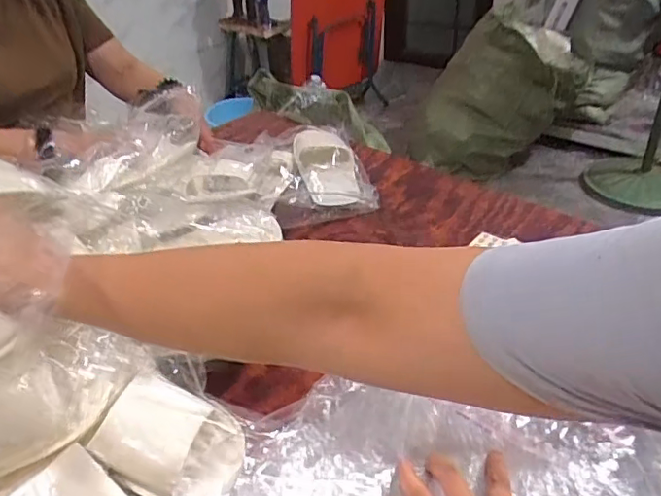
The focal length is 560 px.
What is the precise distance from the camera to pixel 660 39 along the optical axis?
7.873 feet

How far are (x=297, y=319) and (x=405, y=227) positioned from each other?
475mm

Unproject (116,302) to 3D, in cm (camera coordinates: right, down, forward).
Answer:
(-14.9, 3.8, 38.6)

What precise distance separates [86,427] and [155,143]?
48.5 cm

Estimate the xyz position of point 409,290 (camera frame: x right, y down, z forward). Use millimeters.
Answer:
(45, 24, 317)

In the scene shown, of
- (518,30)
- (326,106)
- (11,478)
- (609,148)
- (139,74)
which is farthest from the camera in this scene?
(609,148)

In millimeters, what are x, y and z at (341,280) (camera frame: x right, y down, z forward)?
(7, 20, 336)

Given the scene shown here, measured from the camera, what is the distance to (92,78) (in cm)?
119.9

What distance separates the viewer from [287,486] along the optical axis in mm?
454

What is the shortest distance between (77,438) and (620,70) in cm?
257.5

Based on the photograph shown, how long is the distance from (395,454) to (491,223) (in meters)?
0.438

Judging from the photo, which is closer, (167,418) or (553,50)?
(167,418)

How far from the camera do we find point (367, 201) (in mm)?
861

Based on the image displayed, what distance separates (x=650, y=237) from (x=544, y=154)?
2326 mm

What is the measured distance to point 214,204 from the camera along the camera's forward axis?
25.39 inches

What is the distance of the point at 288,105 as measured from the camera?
142.2 cm

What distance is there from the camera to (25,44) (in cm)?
96.0

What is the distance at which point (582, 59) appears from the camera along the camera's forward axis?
2.210 m

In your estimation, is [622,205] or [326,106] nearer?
[326,106]

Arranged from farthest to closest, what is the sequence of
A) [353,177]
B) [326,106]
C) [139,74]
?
1. [326,106]
2. [139,74]
3. [353,177]

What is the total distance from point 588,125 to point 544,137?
0.253m

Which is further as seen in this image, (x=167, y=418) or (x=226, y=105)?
(x=226, y=105)

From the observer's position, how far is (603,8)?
210.5cm
